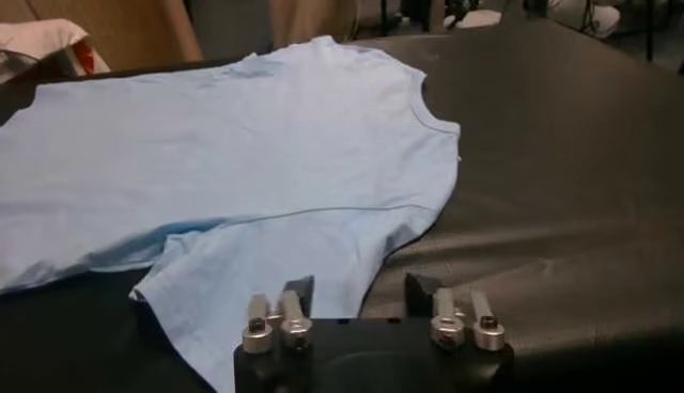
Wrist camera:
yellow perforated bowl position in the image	No yellow perforated bowl in this image.
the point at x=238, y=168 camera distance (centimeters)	35
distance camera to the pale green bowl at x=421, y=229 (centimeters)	Pale green bowl not visible.
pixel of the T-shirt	x=235, y=160
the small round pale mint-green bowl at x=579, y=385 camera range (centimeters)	Not in frame.
